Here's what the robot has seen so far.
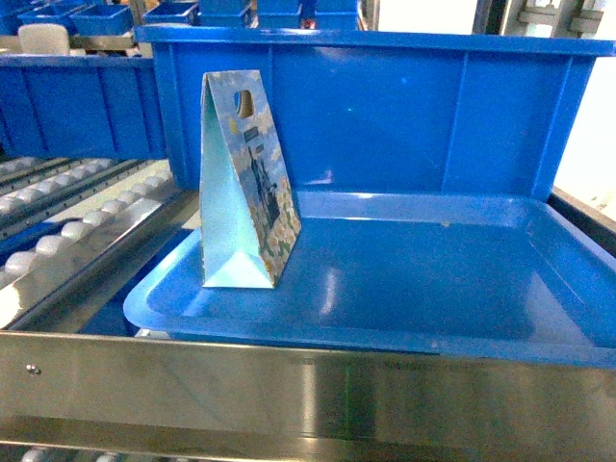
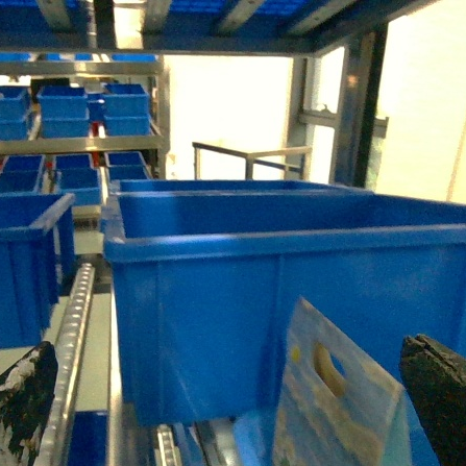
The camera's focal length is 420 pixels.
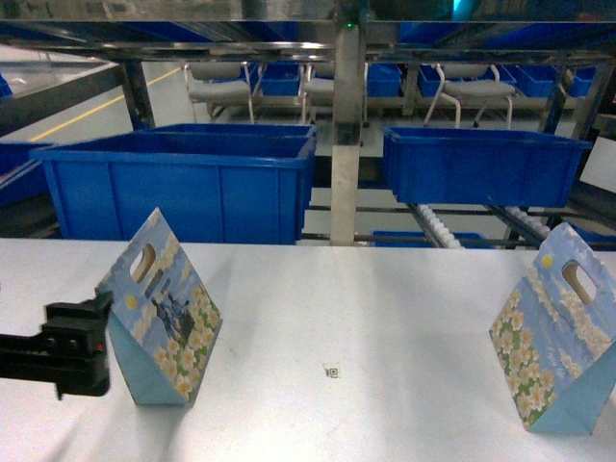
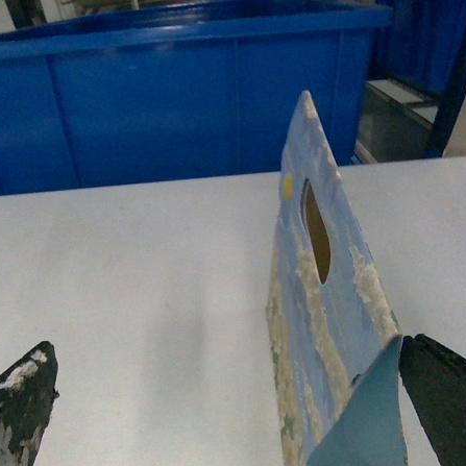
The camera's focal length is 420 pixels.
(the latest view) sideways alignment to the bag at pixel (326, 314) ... 3.8 cm right.
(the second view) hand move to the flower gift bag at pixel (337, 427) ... 7.0 cm right, then 12.4 cm down, then 7.3 cm forward.
